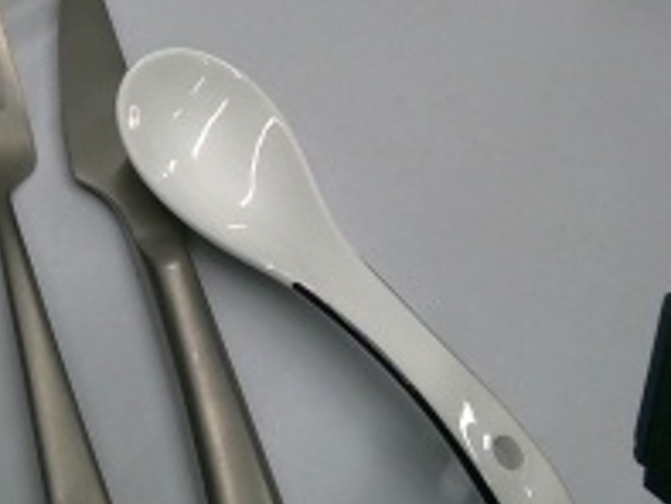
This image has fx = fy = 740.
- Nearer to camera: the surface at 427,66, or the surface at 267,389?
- the surface at 267,389
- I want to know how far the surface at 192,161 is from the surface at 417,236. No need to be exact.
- around 6cm
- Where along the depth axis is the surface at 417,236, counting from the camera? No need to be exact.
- around 19cm
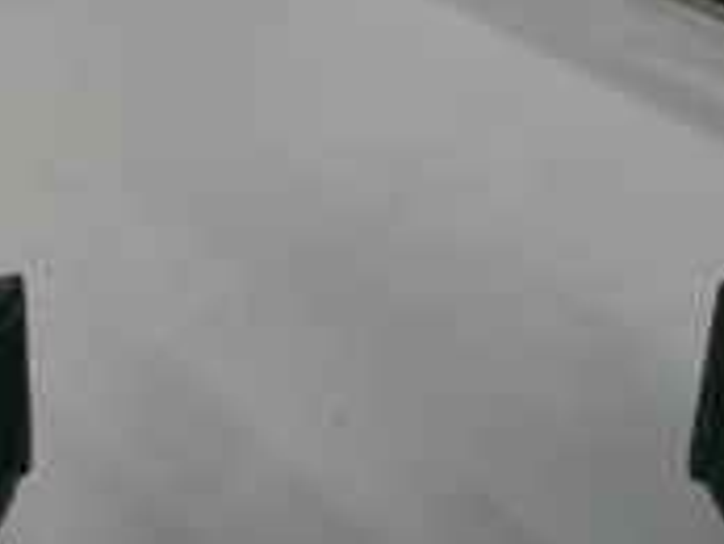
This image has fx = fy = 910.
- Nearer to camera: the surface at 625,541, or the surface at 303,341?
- the surface at 625,541
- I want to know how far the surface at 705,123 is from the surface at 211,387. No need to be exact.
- around 10cm
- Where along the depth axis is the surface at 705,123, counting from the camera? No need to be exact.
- around 17cm
